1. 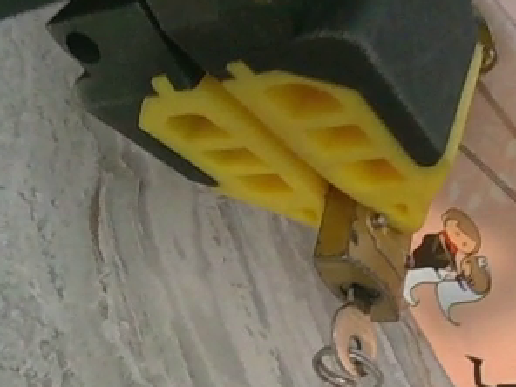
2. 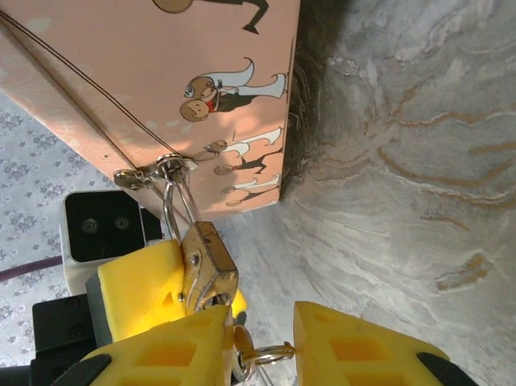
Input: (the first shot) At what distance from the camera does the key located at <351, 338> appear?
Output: 0.139 meters.
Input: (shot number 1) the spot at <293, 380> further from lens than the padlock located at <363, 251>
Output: Yep.
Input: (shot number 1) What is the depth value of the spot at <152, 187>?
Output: 0.197 meters.
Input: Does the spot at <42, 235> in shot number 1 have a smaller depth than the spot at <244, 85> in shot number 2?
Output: Nope.
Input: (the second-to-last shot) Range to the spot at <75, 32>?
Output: 0.105 meters.
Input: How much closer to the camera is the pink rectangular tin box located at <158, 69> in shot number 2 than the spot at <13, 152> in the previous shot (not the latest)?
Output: 0.083 meters.
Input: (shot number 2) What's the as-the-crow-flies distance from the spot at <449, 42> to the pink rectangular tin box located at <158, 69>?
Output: 0.081 meters.
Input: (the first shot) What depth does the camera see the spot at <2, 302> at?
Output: 0.162 meters.
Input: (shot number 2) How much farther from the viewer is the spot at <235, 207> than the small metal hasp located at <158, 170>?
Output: 0.079 meters.
